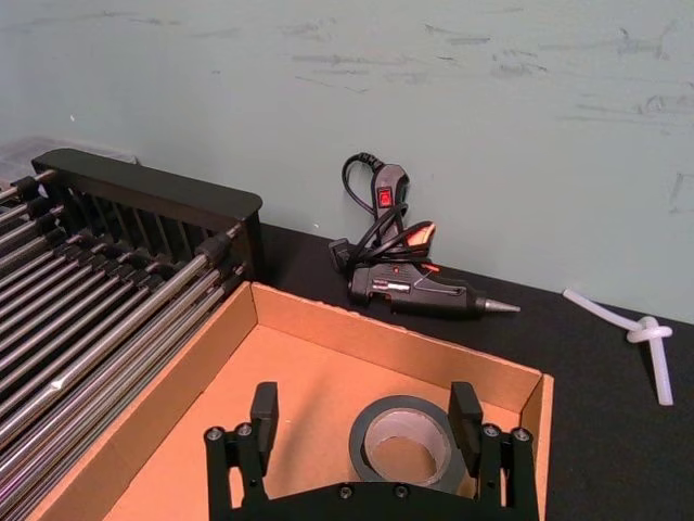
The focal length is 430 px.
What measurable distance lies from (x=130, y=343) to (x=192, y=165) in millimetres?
246

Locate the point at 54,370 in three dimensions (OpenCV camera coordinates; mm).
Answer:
(-190, 67, 273)

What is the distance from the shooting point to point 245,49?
0.32m

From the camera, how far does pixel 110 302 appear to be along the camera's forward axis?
32.1cm

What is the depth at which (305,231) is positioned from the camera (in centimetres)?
41.3

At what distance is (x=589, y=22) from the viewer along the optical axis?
9.02 inches

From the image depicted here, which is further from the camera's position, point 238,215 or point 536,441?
point 238,215

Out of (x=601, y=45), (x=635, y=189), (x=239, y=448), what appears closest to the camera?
(x=239, y=448)

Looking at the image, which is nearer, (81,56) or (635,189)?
(635,189)

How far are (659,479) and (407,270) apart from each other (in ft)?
0.62

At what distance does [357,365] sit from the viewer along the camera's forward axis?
0.29m

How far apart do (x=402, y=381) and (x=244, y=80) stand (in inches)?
10.26

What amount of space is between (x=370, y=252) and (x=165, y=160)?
10.15 inches

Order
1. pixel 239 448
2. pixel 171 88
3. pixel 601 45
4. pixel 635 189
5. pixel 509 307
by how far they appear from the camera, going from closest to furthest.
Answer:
pixel 239 448
pixel 601 45
pixel 635 189
pixel 509 307
pixel 171 88

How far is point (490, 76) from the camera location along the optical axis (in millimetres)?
264

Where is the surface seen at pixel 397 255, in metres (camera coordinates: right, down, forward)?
(0.035, -0.008, 0.311)

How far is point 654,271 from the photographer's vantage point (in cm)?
29.8

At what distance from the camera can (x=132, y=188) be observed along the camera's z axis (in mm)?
307

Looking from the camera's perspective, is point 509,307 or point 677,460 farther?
point 509,307

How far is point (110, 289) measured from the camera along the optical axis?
33.7 centimetres

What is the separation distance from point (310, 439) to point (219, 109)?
28.0cm

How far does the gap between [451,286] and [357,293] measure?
69 millimetres

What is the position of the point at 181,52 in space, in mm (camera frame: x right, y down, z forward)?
(-139, -177, 350)
